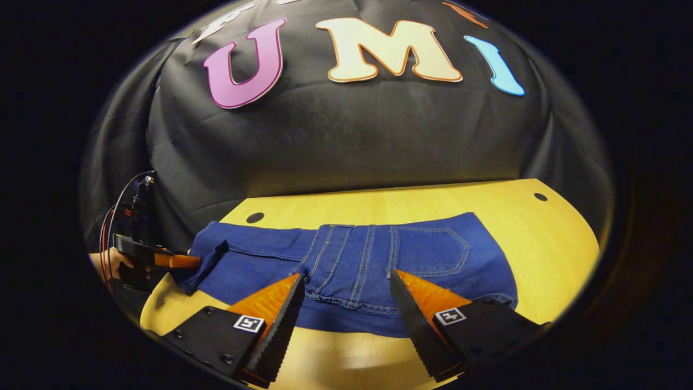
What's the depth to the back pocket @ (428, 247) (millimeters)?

The back pocket @ (428, 247) sits about 240 mm away.

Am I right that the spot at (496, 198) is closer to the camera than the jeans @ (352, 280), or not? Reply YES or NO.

NO

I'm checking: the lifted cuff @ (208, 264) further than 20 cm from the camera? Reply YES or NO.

YES

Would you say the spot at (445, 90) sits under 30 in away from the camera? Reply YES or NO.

YES

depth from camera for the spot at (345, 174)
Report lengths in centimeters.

Approximately 48.0 cm.

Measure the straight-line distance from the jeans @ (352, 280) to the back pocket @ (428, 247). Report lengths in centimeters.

Around 12.6 cm.

